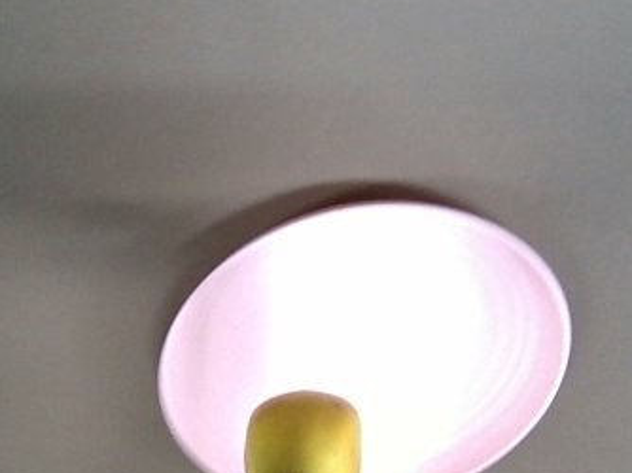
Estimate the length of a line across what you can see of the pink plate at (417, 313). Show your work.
Physical size ≈ 19.1 cm
Opposite edges: (178, 315), (558, 387)
Size in pixels = sqrt((558 - 178)^2 + (387 - 315)^2) = 387 px
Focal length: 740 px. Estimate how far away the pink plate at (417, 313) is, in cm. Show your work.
Depth = focal length * physical size / size in pixels = 740 * 19.1 / 387 = 36.5 cm
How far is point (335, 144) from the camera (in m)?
0.30
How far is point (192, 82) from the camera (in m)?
0.28
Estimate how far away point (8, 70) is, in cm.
27.3
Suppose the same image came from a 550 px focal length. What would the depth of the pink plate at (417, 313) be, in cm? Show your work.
Depth = focal length * physical size / size in pixels = 550 * 19.1 / 387 = 27.1 cm
